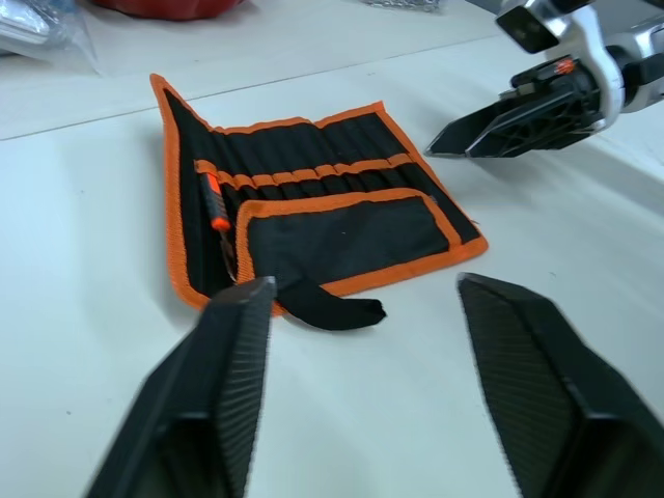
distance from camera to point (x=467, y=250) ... 0.26 m
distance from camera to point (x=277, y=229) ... 0.23 m
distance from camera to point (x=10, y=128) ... 0.26 m
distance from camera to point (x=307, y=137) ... 0.30 m
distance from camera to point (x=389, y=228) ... 0.25 m
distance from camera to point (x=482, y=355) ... 0.09 m
